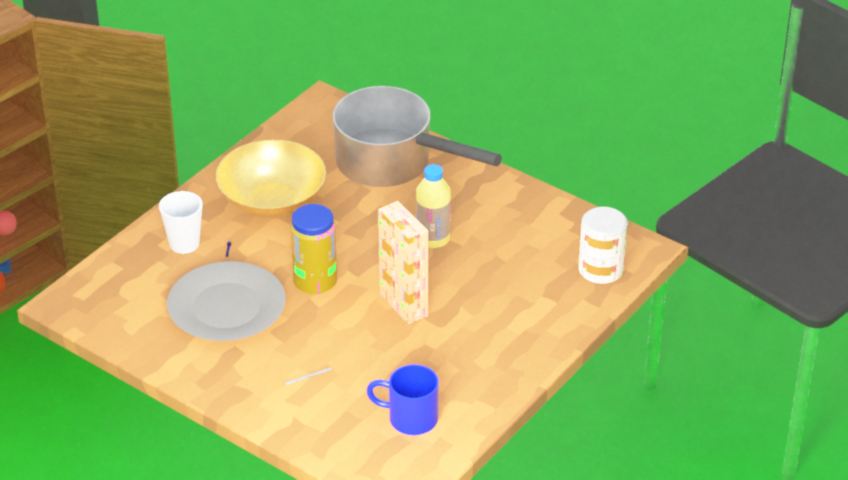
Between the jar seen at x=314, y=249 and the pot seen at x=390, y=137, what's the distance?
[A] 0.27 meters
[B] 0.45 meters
B

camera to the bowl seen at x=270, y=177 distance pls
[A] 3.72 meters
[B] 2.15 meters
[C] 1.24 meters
A

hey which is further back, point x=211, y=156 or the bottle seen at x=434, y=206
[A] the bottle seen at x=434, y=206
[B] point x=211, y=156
B

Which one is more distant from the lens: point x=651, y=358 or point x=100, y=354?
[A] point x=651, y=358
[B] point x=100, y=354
A

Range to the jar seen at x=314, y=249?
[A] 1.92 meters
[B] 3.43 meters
B

